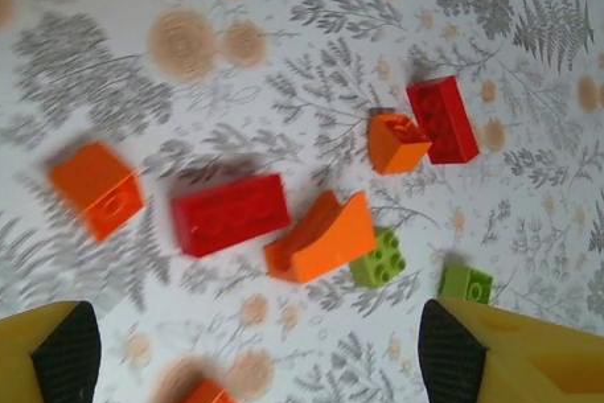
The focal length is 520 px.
Operator: Listing the red lego near (222, 217) and the orange lego near (333, 234) by position from left to right, someone accidentally reversed the order. Which ended up first, the orange lego near (333, 234) or the red lego near (222, 217)?
Robot: the orange lego
Operator: A guess about which side of the orange lego near (333, 234) the red lego near (222, 217) is on turned out correct. Which side was guessed, right or left?
Robot: left
